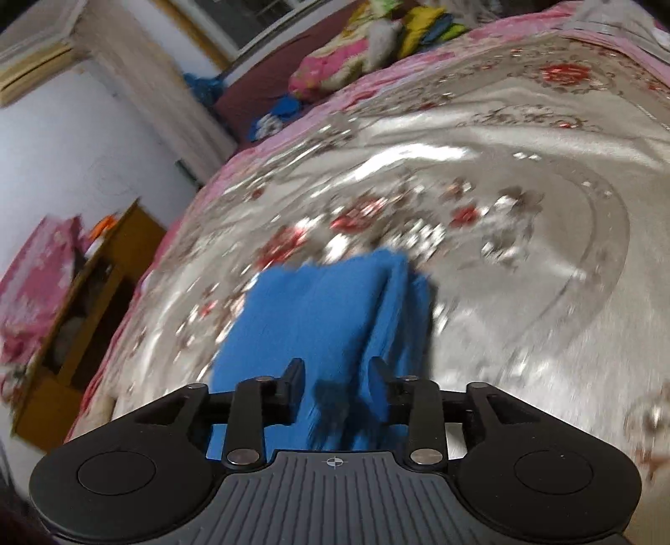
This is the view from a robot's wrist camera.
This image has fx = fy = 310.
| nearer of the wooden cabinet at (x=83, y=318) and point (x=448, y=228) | Point (x=448, y=228) |
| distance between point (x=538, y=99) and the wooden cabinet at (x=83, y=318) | 65.8in |
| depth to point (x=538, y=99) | 12.5in |
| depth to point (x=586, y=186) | 8.1in |
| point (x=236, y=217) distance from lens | 25.7in |
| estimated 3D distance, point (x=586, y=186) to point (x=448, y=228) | 5.8in |
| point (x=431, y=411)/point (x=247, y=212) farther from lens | Point (x=247, y=212) |
